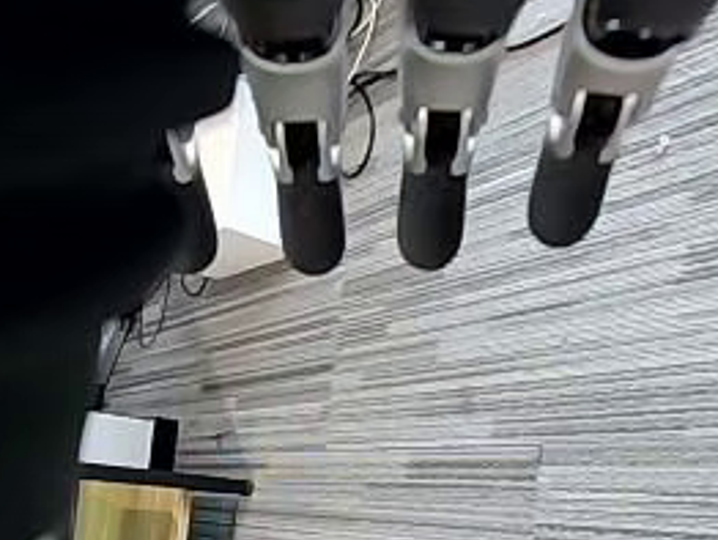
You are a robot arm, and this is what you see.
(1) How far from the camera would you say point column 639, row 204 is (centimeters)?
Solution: 87 cm
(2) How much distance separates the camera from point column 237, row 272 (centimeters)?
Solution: 145 cm
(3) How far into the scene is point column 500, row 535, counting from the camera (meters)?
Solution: 0.88 m
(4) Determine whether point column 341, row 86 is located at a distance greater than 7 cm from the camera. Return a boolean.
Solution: True
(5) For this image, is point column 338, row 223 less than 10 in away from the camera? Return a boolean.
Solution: True
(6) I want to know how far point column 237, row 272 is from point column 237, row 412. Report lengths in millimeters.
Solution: 246 mm
